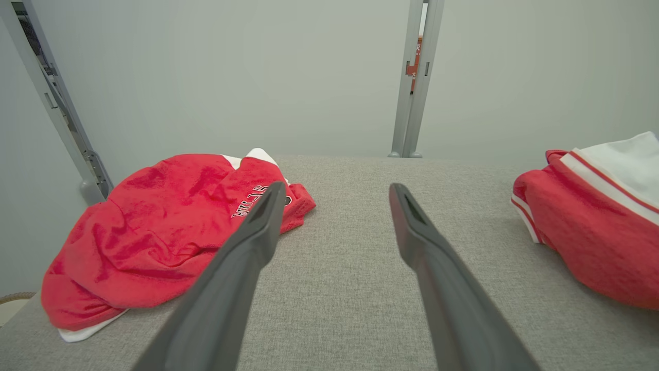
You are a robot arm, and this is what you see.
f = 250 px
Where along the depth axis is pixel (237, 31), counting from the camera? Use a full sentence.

Measured from the camera, pixel (237, 31) is 0.611 meters away.

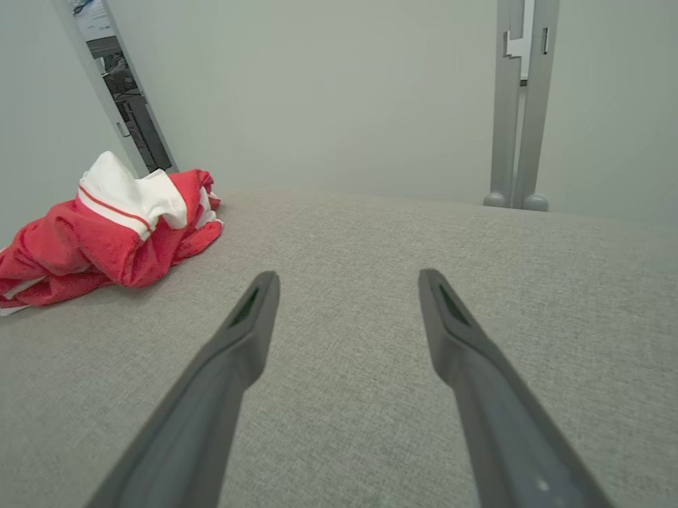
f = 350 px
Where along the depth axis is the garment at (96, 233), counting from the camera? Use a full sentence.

Measured from the camera, the garment at (96, 233) is 0.294 meters away.

